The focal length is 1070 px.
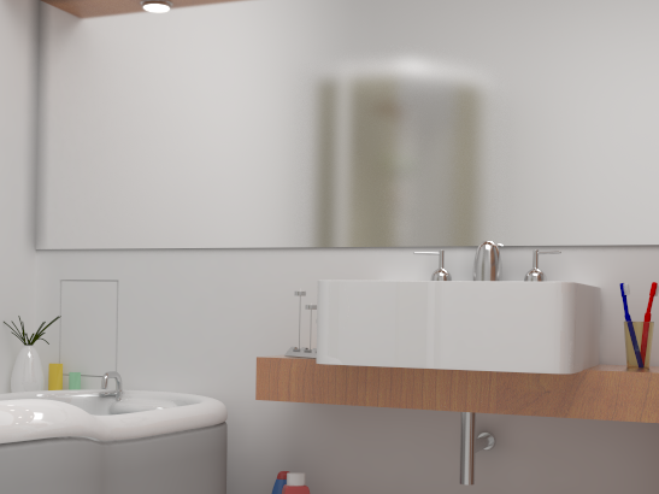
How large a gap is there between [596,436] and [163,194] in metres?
1.58

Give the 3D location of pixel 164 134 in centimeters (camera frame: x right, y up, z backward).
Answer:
(-55, 38, -358)

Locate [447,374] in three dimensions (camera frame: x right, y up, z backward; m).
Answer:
(0.31, -0.34, -2.83)

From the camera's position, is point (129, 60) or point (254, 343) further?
point (129, 60)

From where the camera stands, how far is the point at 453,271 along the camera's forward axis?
10.5 feet

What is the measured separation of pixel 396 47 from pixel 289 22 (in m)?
0.37

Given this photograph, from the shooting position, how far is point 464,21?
323cm

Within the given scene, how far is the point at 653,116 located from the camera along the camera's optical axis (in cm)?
303

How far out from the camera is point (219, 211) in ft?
11.4

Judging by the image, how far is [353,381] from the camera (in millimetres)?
2917

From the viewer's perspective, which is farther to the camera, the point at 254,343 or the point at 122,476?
the point at 254,343

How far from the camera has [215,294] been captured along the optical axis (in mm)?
3486

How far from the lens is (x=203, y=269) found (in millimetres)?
3507

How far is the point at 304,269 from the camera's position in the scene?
3.38 metres

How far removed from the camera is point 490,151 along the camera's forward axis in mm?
3183

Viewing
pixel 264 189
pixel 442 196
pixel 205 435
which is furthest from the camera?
pixel 264 189

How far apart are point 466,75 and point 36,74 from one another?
154cm

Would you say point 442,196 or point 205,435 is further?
point 442,196

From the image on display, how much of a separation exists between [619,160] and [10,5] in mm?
2067

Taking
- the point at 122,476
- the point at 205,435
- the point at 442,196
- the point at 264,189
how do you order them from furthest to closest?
the point at 264,189, the point at 442,196, the point at 205,435, the point at 122,476

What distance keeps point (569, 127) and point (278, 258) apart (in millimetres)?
969

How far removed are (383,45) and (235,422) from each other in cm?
128

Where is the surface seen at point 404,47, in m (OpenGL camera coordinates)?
(0.22, 0.60, -3.30)
